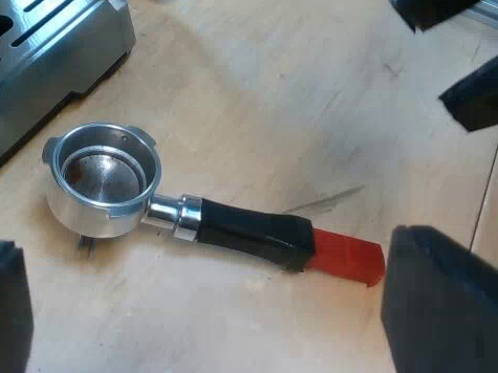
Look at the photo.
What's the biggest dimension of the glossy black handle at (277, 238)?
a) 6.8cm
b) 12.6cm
a

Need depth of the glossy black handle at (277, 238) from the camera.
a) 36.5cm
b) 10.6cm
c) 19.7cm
a

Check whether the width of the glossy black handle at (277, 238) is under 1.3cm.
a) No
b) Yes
a

